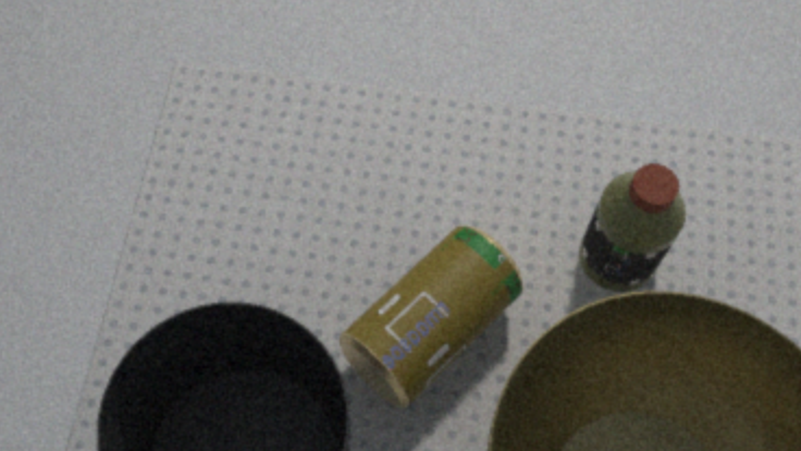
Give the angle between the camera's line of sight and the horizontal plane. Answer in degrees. approx. 65°
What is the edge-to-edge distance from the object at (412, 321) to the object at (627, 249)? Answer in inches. approx. 2 inches
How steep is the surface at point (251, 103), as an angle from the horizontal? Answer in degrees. approx. 0°
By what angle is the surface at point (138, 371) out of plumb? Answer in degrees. approx. 2°
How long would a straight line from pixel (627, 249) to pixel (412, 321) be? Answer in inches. approx. 6 inches
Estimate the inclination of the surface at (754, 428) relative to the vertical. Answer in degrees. approx. 40°
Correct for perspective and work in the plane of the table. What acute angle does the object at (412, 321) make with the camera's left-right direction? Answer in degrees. approx. 45°
